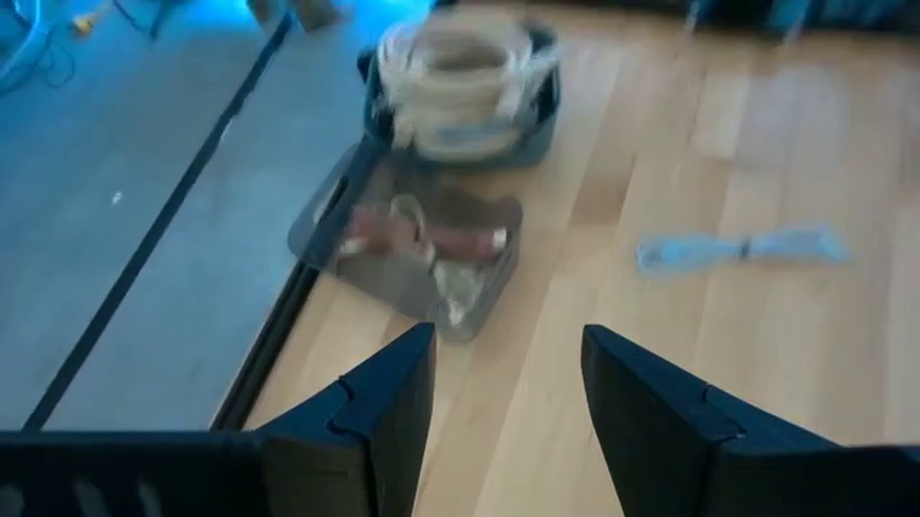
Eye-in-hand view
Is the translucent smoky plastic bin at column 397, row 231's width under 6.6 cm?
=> Nope
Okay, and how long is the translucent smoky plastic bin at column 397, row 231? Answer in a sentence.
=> My estimate is 21.1 cm.
